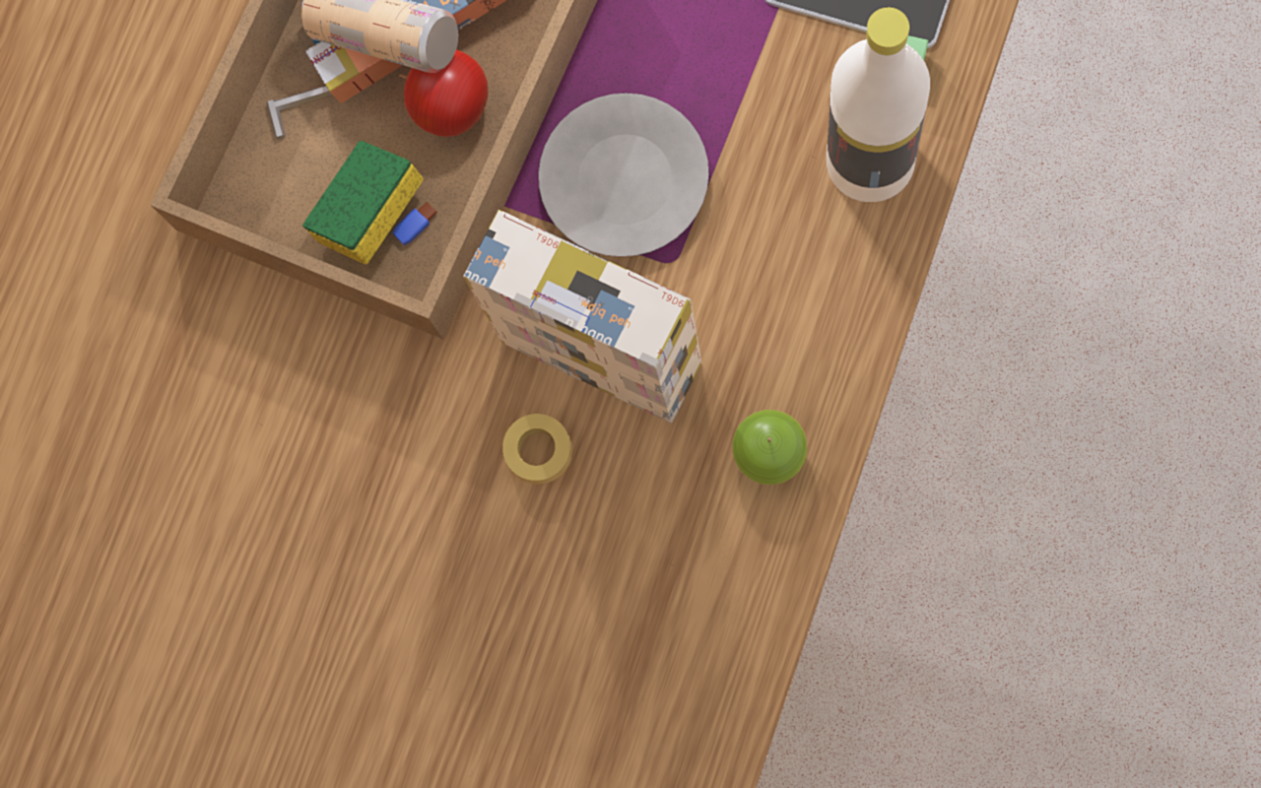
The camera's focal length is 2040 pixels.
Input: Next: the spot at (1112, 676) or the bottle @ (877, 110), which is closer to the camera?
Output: the bottle @ (877, 110)
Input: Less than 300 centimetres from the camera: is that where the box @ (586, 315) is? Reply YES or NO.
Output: YES
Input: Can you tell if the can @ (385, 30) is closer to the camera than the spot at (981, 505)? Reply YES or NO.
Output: YES
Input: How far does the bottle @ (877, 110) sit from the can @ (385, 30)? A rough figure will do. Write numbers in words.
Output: forty-two centimetres
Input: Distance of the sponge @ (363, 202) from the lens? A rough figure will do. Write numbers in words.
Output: one hundred seventy-three centimetres
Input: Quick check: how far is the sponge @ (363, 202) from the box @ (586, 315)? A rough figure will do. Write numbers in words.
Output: thirty centimetres
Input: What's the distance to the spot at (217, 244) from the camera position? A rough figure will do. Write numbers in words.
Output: one hundred seventy-seven centimetres
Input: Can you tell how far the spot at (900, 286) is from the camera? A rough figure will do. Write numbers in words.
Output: one hundred seventy-three centimetres
